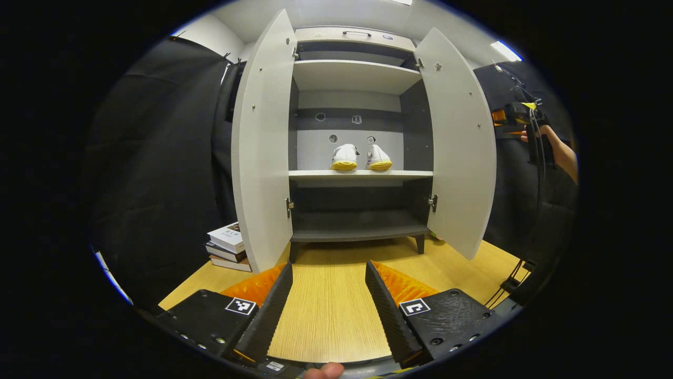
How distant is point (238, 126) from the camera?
0.196 meters

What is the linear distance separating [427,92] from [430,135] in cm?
18.4

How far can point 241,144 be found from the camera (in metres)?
0.208

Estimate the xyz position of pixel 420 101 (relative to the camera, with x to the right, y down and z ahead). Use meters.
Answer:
(0.318, -0.380, 0.489)

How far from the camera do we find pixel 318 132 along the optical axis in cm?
66.0

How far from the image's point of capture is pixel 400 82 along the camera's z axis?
0.501 metres

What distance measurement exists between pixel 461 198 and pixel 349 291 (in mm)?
410

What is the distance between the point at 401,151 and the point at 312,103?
0.454m

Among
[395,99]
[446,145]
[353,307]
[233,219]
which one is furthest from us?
[233,219]

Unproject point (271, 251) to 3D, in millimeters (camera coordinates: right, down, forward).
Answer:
(-137, 144, 316)

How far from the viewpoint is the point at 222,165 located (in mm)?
776

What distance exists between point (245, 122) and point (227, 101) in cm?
89.1

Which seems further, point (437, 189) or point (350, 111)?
point (350, 111)

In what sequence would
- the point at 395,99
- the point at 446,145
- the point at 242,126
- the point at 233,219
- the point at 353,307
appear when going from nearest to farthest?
the point at 242,126 < the point at 353,307 < the point at 446,145 < the point at 395,99 < the point at 233,219

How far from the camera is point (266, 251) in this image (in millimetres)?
293

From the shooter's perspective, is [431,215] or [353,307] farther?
[431,215]

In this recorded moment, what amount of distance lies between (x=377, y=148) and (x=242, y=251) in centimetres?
56.5

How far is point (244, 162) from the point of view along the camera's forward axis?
224 millimetres

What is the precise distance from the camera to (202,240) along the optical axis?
65.5cm

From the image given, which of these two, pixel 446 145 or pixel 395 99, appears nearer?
pixel 446 145

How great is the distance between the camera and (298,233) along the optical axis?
20.05 inches

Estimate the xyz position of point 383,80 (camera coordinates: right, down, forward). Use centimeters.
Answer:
(18.5, -48.7, 50.4)

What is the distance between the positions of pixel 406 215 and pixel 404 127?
426mm
